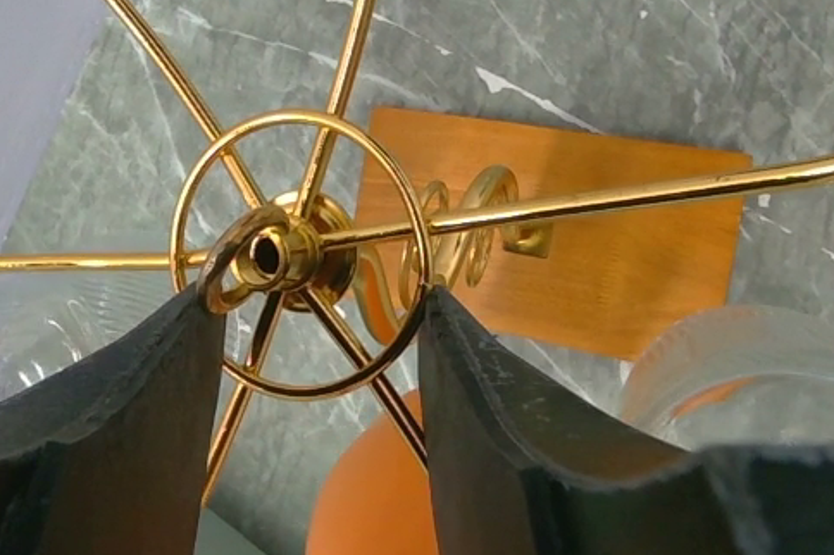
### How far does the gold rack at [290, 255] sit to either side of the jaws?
5 mm left

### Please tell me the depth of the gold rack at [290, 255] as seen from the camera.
137 mm

